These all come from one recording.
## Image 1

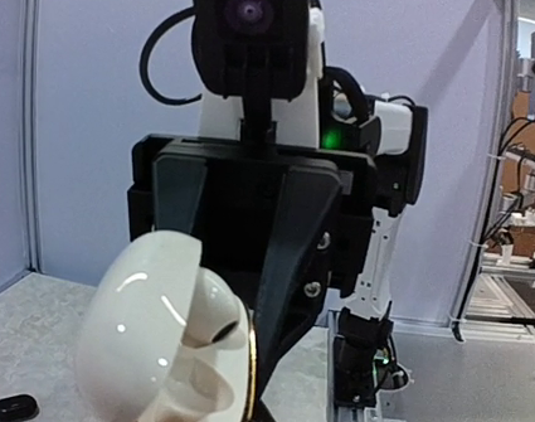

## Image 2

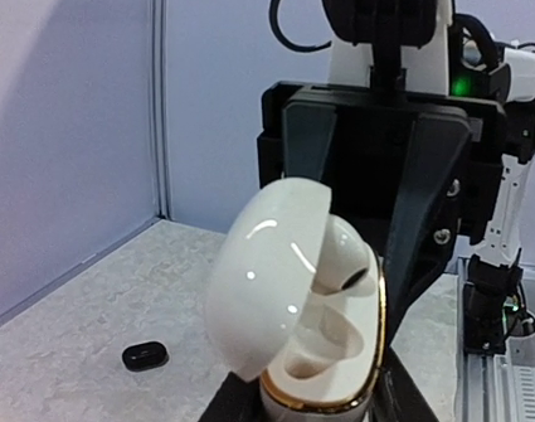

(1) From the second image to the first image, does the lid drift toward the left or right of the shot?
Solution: Left
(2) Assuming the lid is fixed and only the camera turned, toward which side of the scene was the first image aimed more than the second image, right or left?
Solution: Right
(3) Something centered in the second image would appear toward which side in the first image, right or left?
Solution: Left
